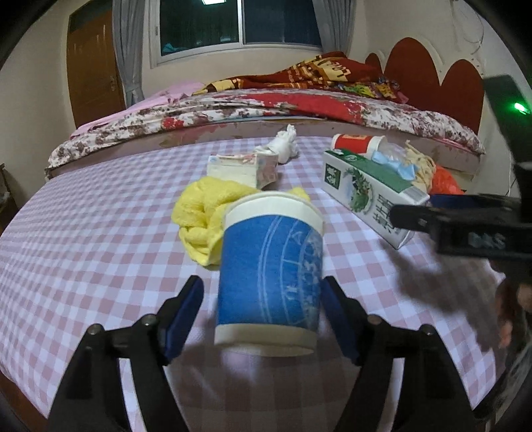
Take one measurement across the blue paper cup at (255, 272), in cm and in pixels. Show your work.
Physical size ≈ 5.6 cm
Edges: (220, 269), (320, 278)
Size in the image = √((320 − 220)² + (278 − 269)²) = 100 px
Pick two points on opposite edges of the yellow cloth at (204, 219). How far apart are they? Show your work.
Physical size ≈ 6.8 cm
Edges: (186, 251), (227, 180)
Size in the image = √((227 − 186)² + (251 − 180)²) = 82 px
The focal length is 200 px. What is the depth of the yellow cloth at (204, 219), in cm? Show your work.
Distance from the camera = focal length × physical size ÷ size in the image = 200 × 6.8 ÷ 82 = 16.6 cm
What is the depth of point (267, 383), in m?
0.093
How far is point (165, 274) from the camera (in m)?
0.156
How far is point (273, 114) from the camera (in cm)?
44.9
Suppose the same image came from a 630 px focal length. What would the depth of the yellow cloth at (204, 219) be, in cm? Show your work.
Distance from the camera = focal length × physical size ÷ size in the image = 630 × 6.8 ÷ 82 = 52.2 cm
